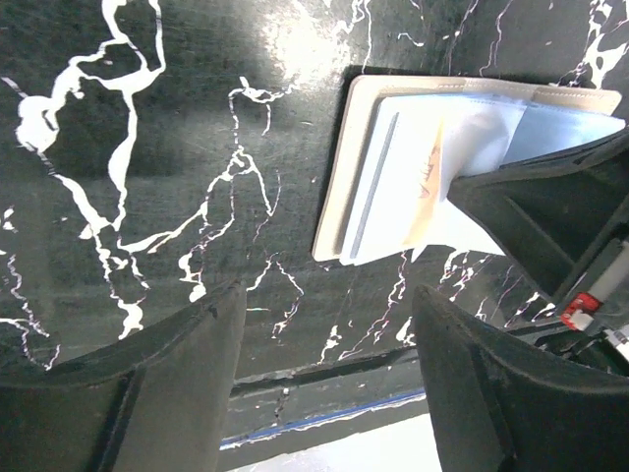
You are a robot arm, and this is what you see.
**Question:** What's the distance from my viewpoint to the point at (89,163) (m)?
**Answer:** around 0.16 m

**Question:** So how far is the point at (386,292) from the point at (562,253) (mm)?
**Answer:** around 127 mm

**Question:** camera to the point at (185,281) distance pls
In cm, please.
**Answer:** around 22 cm

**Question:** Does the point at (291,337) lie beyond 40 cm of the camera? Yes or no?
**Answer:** no

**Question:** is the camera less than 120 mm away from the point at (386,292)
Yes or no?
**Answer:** no

